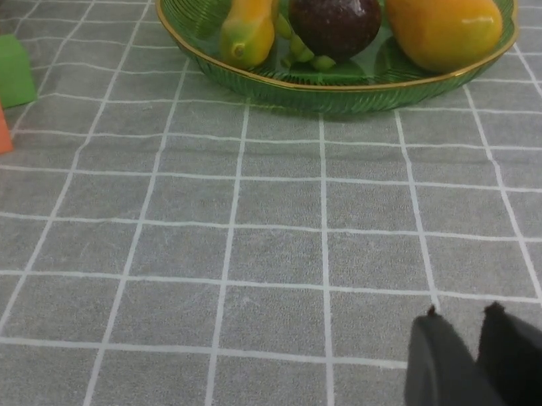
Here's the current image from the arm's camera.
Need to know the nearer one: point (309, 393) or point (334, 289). Point (309, 393) is the nearer one.
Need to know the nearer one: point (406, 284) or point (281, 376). Point (281, 376) is the nearer one.
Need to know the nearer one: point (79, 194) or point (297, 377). Point (297, 377) is the nearer one.
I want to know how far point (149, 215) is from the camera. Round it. It's roughly 32 centimetres from the lens.
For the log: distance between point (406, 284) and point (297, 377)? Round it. 7 centimetres
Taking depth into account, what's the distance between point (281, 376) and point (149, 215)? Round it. Looks like 12 centimetres.
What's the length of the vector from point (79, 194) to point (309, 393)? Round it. It comes to 17 centimetres.
